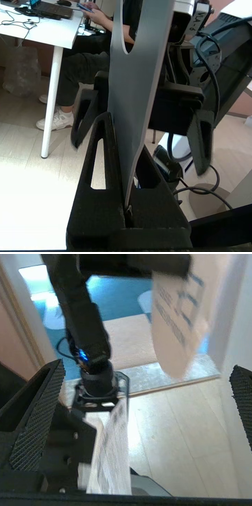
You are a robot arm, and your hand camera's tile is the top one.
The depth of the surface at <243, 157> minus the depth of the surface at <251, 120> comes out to -0.57 m.
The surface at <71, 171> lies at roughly 1.36 m from the camera.
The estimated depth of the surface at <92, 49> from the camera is 1.48 m.
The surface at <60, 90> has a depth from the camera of 1.38 m.
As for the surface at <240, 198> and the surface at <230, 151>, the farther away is the surface at <230, 151>.
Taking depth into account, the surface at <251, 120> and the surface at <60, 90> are 2.20 m apart.
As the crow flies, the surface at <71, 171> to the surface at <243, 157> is 1.54 m.
